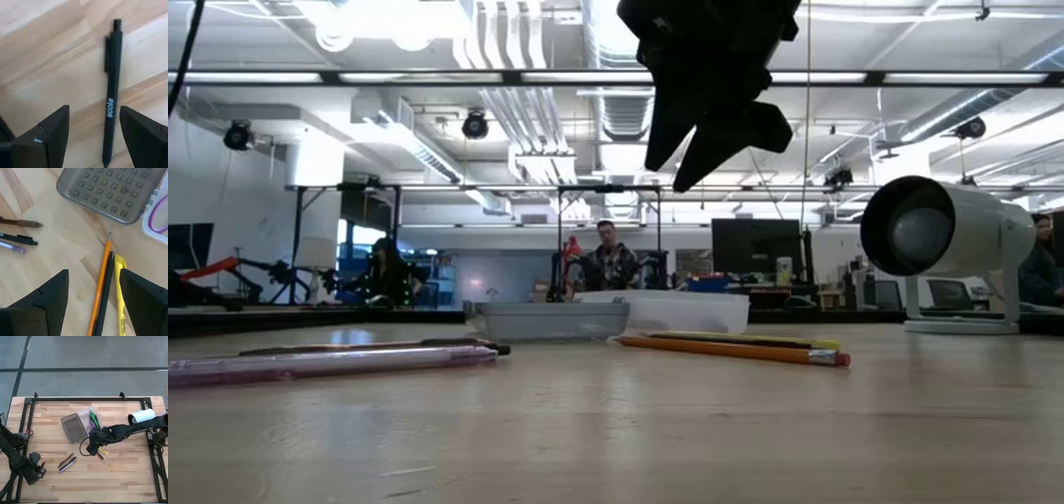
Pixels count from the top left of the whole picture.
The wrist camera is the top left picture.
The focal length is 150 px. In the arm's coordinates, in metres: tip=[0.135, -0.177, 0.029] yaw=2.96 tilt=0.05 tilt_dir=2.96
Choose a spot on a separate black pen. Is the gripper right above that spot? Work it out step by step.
Separate black pen: at (112, 93)
Spot straight below the gripper: (89, 93)
Offset right in the image ≈ 0.019 m
Offset up in the image ≈ 0.001 m
Image right, in the arm's axes = (cos(yaw), sin(yaw)) = (cos(2.96), sin(2.96)) = (-0.984, 0.181)
Image up, in the arm's axes = (-sin(yaw), cos(yaw)) = (-0.181, -0.984)
Move = offset right × image right + offset up × image up = 0.019 × (-0.984, 0.181) + 0.001 × (-0.181, -0.984) = (-0.019, 0.002) m
Target = tip + move = (0.135, -0.177) + (-0.019, 0.002) = (0.116, -0.175) m
Distance to move = √((-0.019)² + 0.002²) = 0.019 m
Lined up (within 0.02 m)? 0.019 < 0.02, so yes
